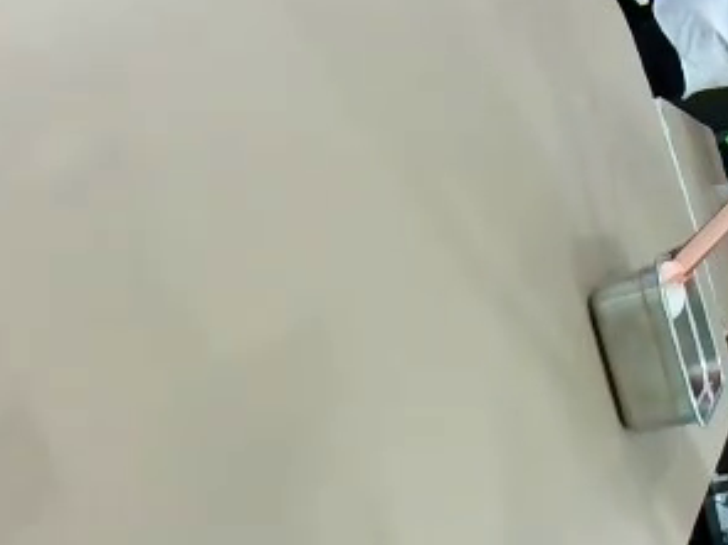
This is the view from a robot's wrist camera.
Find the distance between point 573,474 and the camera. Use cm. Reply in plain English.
In camera coordinates, point 573,474 has a depth of 49.6cm.

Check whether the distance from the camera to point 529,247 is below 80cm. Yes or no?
Yes

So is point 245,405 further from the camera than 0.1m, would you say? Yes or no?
Yes

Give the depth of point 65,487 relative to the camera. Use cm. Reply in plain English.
The range from the camera to point 65,487 is 20.1cm.

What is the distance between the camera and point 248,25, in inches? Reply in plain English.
Looking through the camera, point 248,25 is about 13.1in away.

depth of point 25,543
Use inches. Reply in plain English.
Seen from the camera, point 25,543 lies at a depth of 7.3in.

